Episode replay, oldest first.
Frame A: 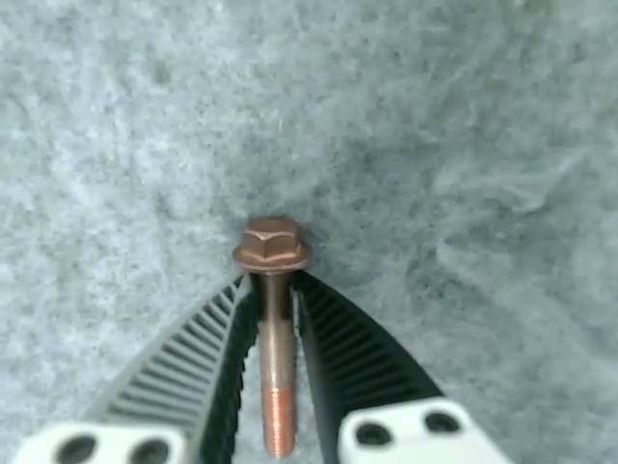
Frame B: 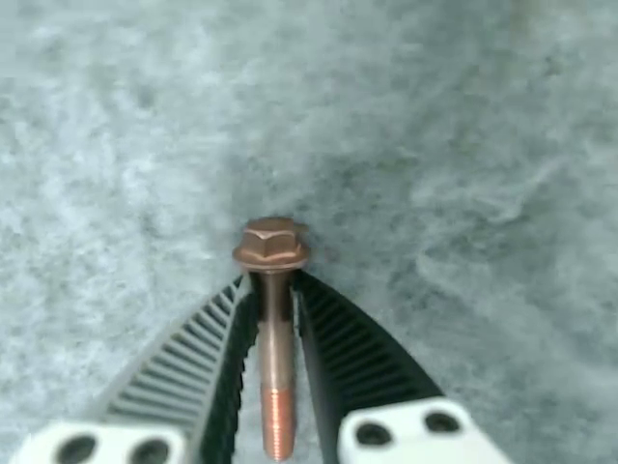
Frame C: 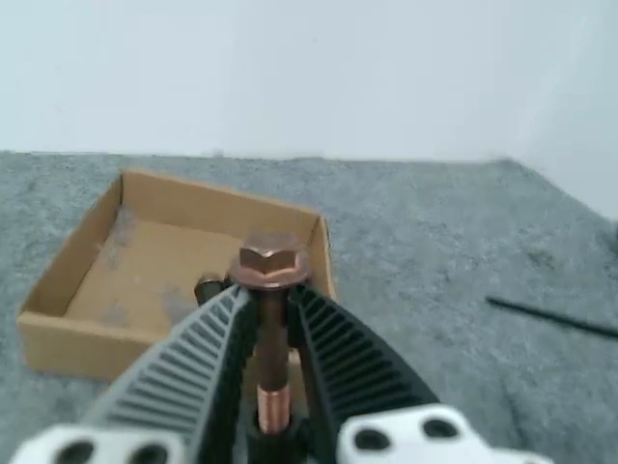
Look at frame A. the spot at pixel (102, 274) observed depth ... 0.126 m
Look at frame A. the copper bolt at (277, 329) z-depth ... 0.122 m
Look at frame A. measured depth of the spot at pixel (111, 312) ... 0.129 m
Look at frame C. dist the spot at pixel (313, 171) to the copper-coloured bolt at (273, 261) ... 0.377 m
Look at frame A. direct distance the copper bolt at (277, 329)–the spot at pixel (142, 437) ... 0.056 m
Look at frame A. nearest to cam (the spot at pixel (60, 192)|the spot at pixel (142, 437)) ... the spot at pixel (142, 437)
